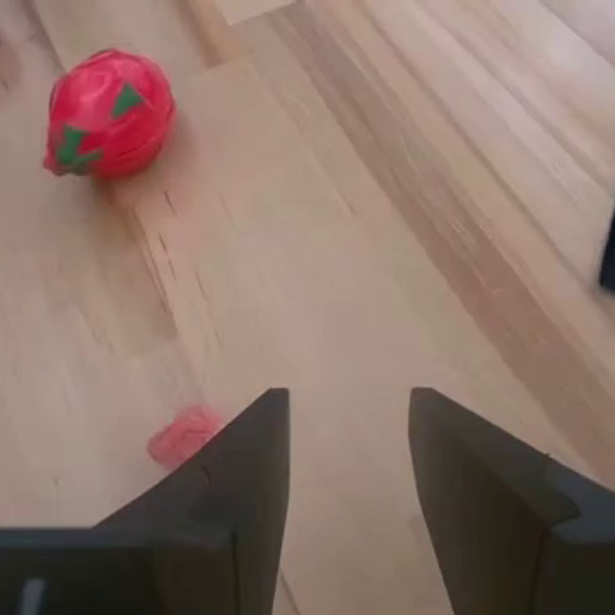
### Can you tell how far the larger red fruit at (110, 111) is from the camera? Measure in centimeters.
23.0 centimeters

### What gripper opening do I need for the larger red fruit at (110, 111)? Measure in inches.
2.1 inches

